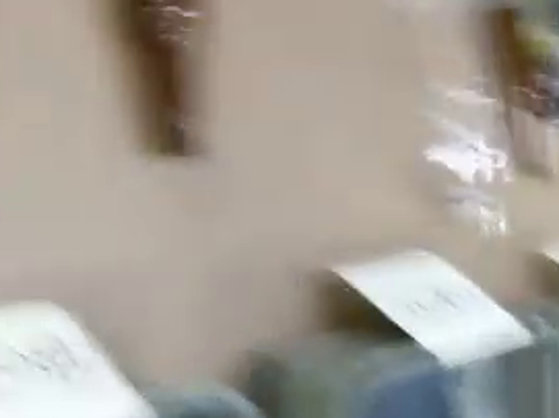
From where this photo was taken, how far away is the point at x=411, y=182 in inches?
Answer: 26.4
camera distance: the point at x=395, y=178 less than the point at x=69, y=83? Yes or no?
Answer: No
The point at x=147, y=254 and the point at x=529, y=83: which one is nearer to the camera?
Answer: point at x=147, y=254
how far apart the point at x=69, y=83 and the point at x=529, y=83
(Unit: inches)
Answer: 21.6
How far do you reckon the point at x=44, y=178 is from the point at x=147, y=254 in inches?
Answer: 3.3
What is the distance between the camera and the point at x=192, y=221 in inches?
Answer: 19.6
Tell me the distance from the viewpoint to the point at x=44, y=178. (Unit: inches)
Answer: 16.8
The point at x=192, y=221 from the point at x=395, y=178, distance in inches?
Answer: 8.9
